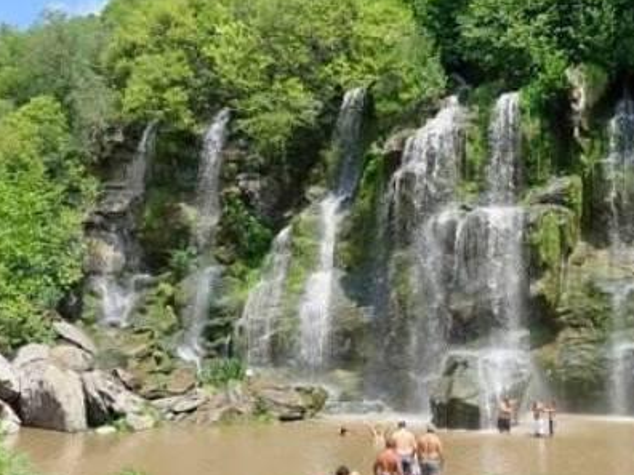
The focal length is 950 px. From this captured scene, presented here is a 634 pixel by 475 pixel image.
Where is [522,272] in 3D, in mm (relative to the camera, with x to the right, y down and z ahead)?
(7482, 1284, 34288)

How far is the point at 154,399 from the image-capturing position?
3483cm

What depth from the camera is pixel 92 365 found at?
38484mm

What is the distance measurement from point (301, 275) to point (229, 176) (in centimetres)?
976

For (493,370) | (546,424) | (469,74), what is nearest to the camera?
(546,424)

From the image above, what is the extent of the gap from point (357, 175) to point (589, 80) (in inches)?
481

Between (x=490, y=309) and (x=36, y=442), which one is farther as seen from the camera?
(x=490, y=309)

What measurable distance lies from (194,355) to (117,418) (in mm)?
10807

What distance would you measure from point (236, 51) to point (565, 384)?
28.7m

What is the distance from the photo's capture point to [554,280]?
111 feet

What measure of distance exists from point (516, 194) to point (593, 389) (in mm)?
8840

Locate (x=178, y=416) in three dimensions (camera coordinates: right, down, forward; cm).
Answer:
(-466, 606, 3268)

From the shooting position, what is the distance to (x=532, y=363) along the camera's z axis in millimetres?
33149

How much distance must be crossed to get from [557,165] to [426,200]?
17.5ft

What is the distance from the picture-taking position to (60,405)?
31.6 meters

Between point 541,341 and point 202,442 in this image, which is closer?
point 202,442

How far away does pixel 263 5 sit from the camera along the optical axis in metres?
53.3

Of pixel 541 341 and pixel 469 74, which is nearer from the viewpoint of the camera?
pixel 541 341

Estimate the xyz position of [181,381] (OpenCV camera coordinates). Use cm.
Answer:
(-509, 544, 3653)

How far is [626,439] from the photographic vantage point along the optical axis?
2619 centimetres

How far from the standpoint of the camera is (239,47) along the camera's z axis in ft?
174

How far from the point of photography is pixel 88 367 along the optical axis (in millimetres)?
37601

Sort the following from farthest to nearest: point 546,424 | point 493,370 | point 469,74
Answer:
point 469,74
point 493,370
point 546,424
